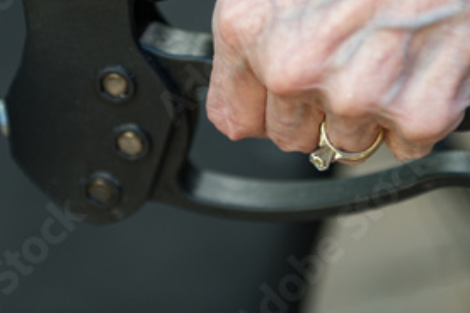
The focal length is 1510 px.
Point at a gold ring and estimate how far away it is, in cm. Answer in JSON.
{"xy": [336, 153], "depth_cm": 44.8}
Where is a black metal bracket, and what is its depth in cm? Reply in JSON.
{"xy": [155, 72], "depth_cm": 44.5}
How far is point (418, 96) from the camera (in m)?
0.424
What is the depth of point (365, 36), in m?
0.420
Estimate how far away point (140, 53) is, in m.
0.443
